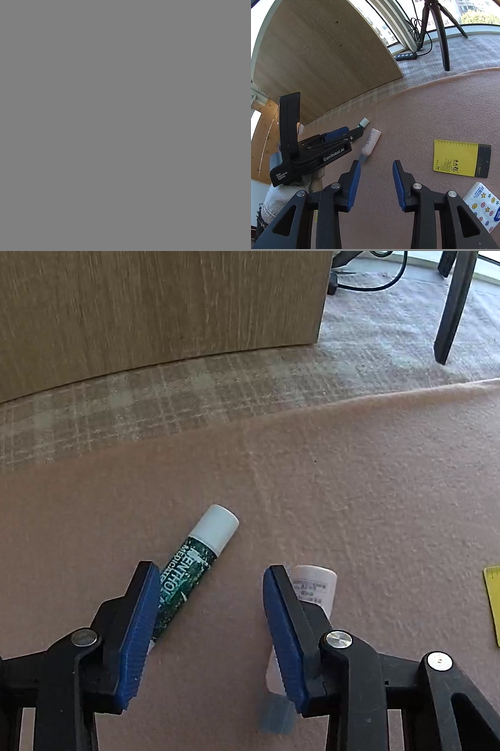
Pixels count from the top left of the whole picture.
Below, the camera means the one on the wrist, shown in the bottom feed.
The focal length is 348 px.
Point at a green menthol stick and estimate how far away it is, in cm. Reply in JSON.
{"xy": [196, 573], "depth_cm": 13.8}
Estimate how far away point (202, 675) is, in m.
0.132
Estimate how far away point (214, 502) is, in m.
0.166
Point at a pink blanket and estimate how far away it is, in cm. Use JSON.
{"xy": [379, 491], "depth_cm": 17.1}
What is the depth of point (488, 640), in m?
0.135
